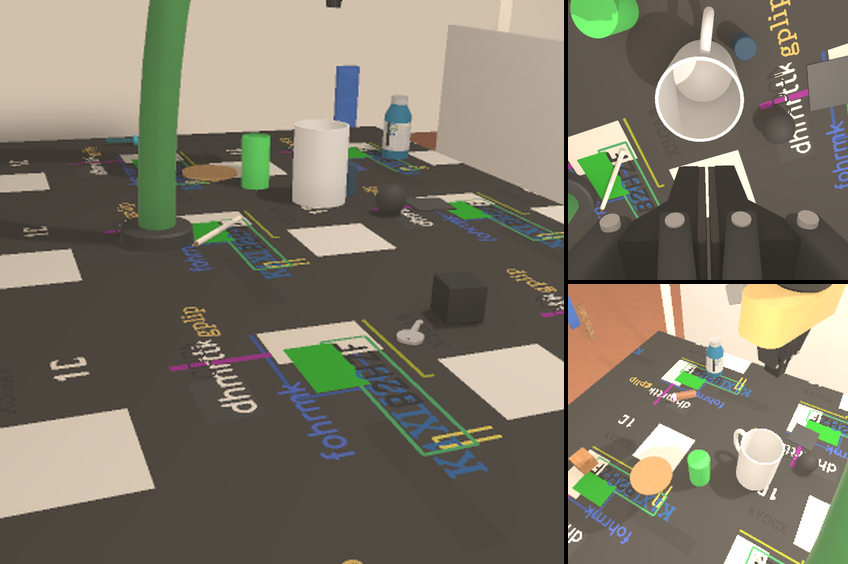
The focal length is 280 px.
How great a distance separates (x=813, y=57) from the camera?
33.6 centimetres

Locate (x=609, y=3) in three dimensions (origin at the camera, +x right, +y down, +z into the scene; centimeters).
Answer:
(-8.7, -12.0, 23.9)

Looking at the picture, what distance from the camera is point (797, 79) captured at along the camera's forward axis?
348mm

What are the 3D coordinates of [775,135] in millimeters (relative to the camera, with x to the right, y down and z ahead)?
(82, -5, 337)

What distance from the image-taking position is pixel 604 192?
43.2cm

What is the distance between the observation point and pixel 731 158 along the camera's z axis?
15.76 inches

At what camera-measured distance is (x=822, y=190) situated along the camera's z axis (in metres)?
0.42

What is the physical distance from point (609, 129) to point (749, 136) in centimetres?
19.5

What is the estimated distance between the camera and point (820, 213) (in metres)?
0.44

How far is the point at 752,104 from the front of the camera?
36.3 cm

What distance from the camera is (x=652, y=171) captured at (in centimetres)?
41.3

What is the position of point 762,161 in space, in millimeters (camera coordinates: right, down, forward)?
(79, 32, 402)

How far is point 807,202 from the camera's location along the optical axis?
0.43 meters
